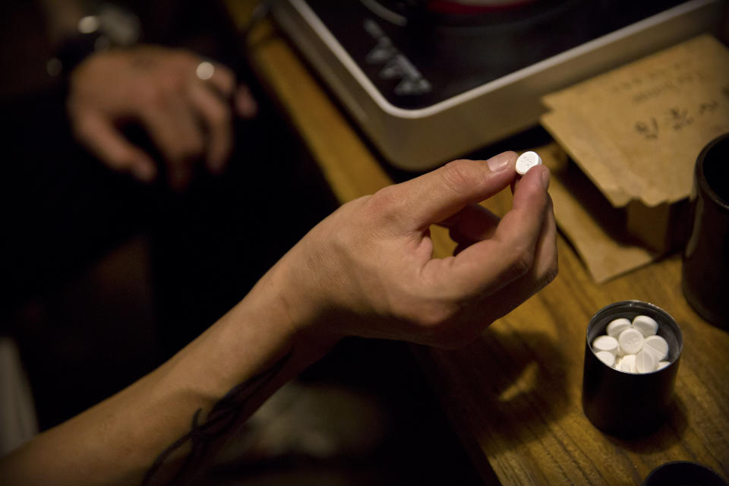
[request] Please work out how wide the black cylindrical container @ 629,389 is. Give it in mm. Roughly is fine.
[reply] About 37 millimetres
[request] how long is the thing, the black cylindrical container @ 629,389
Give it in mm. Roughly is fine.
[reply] About 57 millimetres
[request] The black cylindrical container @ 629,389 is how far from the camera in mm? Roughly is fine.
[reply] About 357 millimetres
